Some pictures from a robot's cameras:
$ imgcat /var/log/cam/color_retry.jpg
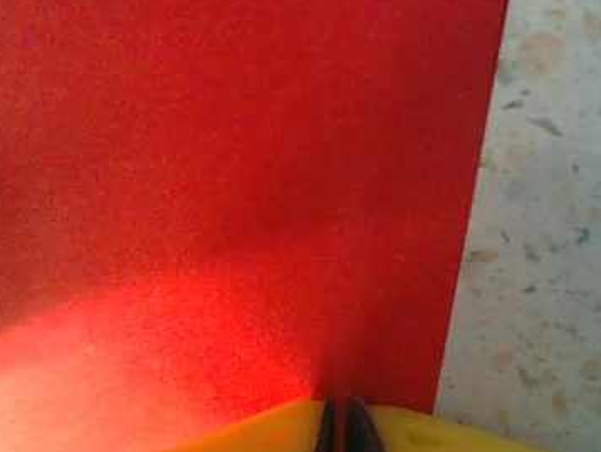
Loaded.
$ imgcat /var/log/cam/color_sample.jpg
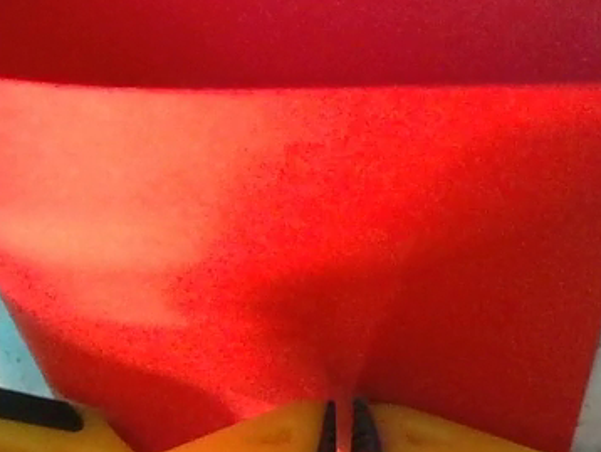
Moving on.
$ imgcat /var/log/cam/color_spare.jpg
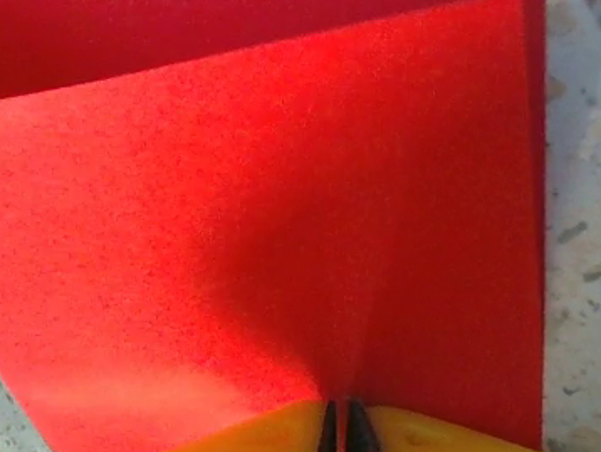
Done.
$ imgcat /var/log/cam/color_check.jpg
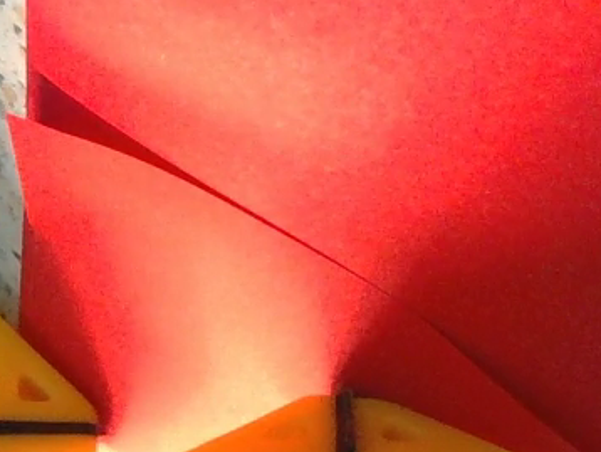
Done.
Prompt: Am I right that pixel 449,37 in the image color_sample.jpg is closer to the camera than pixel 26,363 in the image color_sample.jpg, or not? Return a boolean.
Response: True

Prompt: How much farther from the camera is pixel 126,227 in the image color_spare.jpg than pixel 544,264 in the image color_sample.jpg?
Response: 2.2cm.

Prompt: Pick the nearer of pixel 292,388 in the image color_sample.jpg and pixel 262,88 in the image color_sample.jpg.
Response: Pixel 262,88 in the image color_sample.jpg.

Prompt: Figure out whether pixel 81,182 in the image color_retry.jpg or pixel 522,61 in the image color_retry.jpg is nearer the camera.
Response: Pixel 522,61 in the image color_retry.jpg.

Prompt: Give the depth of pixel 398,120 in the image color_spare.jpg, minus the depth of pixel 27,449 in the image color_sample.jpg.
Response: -4.7cm.

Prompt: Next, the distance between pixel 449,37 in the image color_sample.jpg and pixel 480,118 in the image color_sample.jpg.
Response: Approx. 1.0cm.

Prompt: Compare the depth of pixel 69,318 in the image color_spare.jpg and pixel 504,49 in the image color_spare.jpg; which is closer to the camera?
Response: Pixel 504,49 in the image color_spare.jpg.

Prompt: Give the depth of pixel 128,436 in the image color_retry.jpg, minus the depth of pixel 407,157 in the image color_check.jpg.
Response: 4.3cm.

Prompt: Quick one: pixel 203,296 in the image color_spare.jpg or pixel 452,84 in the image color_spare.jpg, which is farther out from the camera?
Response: Pixel 203,296 in the image color_spare.jpg.

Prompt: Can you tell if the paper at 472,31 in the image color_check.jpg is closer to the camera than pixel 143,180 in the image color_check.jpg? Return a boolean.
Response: True

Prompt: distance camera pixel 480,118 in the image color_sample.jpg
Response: Approx. 6.5cm.

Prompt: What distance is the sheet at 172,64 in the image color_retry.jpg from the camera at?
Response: Approx. 8.3cm.

